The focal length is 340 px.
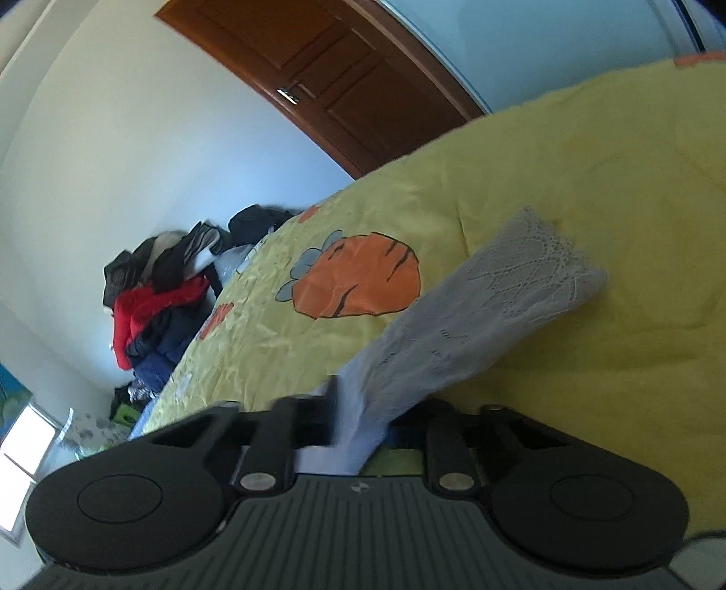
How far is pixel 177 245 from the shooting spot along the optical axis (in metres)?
1.574

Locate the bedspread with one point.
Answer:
(590, 181)

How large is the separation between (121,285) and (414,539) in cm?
180.1

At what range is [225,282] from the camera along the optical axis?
153.2cm

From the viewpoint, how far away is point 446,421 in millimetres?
82

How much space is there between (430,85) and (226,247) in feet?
5.031

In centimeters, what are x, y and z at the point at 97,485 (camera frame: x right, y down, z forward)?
(-4.9, 3.5, 4.2)

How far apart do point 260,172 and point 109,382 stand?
2.072m

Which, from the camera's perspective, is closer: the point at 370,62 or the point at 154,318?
the point at 154,318

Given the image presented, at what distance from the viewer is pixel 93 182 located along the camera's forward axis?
1601 millimetres

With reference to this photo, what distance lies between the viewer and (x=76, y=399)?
75.31 inches

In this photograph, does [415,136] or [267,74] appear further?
[415,136]

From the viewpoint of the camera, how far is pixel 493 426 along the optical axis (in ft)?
0.245

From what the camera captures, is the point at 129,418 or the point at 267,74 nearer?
the point at 267,74

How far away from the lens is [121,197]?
1.685 meters

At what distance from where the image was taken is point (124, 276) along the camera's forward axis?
4.586ft

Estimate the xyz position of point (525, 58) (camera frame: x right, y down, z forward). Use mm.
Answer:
(409, -604, 596)
